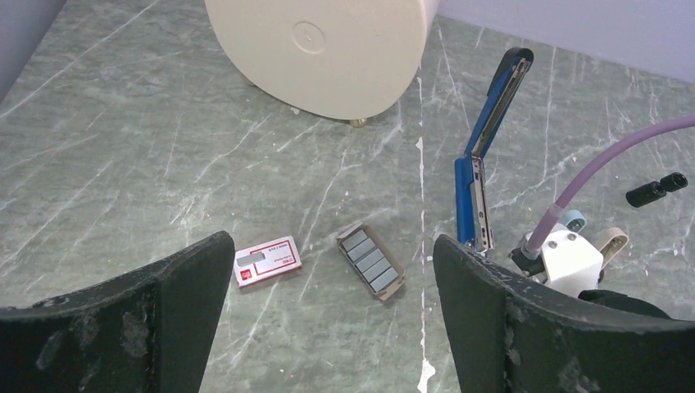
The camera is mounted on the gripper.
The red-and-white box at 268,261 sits 9.5 inches from the gripper's fingertips.
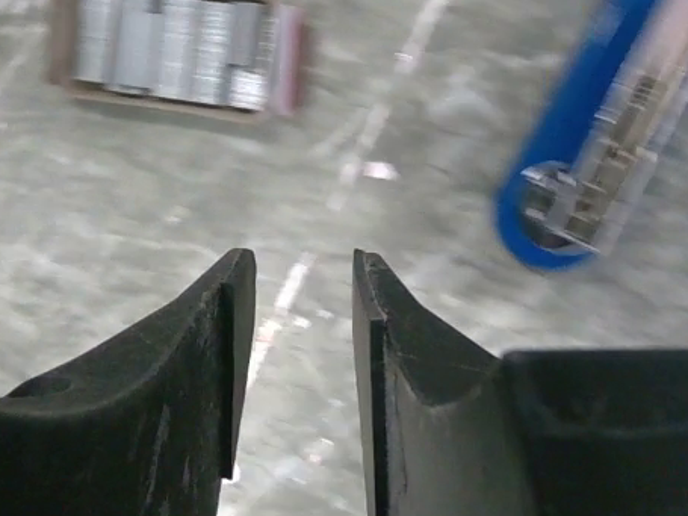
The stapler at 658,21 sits 4.8 inches from the gripper's fingertips.
